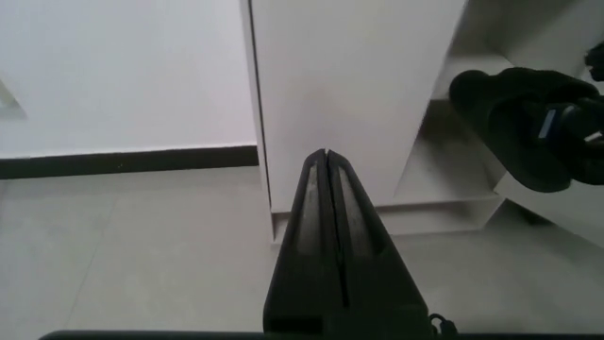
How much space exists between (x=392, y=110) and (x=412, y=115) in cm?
4.0

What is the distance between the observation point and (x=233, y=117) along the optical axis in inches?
32.10

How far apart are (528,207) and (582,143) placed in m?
0.379

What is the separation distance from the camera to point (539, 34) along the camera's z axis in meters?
0.578

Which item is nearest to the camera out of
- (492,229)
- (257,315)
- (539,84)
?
(539,84)

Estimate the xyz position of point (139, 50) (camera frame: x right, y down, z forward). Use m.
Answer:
(-0.358, -0.272, 0.676)

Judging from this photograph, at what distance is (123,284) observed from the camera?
0.705 meters

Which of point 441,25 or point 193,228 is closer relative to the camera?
point 441,25

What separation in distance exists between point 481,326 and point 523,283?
0.582 feet

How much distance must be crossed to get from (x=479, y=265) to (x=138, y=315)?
0.804 metres

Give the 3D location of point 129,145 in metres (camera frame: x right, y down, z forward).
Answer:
(-0.473, -0.076, 0.845)

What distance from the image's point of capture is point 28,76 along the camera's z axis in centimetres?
69.3

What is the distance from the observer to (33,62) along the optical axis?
0.673 metres

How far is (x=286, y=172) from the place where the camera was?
0.567 m

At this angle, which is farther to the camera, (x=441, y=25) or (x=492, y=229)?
(x=492, y=229)

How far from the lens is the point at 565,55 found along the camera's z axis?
52.4cm

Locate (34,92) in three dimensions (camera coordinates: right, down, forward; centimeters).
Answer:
(-62.9, -19.2, 71.8)

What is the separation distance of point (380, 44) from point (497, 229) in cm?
66.1

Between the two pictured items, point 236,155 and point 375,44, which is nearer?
point 375,44

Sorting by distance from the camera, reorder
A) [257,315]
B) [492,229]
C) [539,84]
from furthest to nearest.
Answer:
[492,229], [257,315], [539,84]

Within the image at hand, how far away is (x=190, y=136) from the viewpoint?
84.3cm

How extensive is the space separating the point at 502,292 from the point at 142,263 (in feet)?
2.821

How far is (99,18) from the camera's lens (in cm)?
62.4
